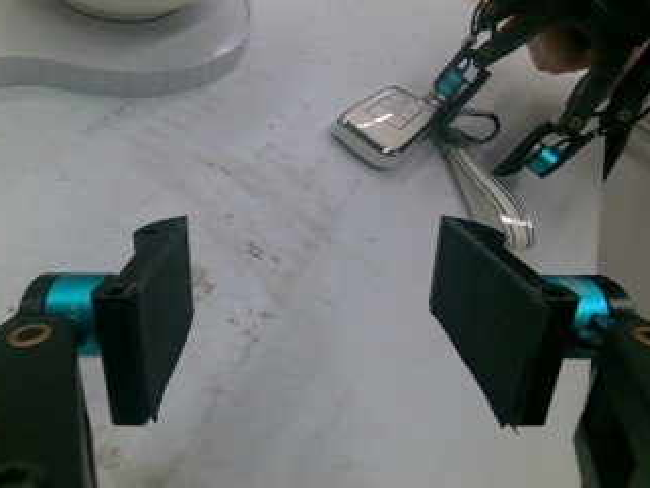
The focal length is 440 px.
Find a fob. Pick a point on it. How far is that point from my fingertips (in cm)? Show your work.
Where the fingertips would meet: at (312, 273), depth: about 11.4 cm
Fob: at (382, 125), depth: about 24.9 cm
Ahead = object depth - fingertip depth = 24.9 - 11.4 = 13.5 cm
Right of the fingertips: about 5.2 cm
Down from the fingertips: about -7.5 cm
Straight-line distance = sqrt(ahead^2 + right^2 + down^2) = sqrt(13.5^2 + 5.2^2 + (-7.5)^2) = 16.3 cm
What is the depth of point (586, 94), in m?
0.233
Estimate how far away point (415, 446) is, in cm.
16.7
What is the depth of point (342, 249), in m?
0.210
